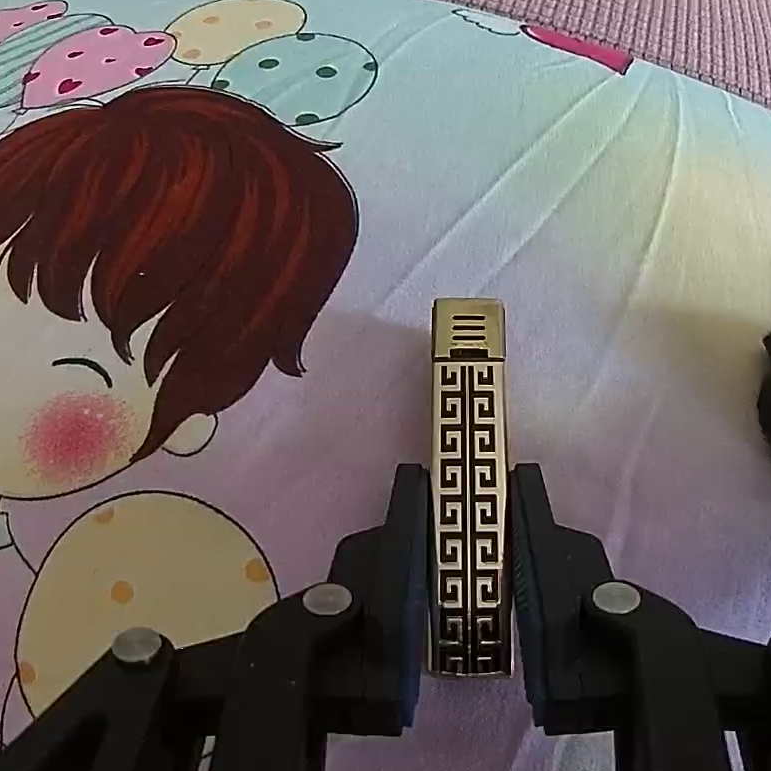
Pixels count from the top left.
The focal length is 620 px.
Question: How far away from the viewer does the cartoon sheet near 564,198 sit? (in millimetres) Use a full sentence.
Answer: From where the picture was taken, the cartoon sheet near 564,198 is about 184mm away.

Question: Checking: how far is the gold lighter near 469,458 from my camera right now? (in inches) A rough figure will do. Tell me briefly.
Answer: The depth of the gold lighter near 469,458 is 5in.

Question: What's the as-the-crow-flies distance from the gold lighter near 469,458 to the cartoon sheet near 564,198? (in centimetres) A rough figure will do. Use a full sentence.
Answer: The direct distance between the gold lighter near 469,458 and the cartoon sheet near 564,198 works out to 10cm.

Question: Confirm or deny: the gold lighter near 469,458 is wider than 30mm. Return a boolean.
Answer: false

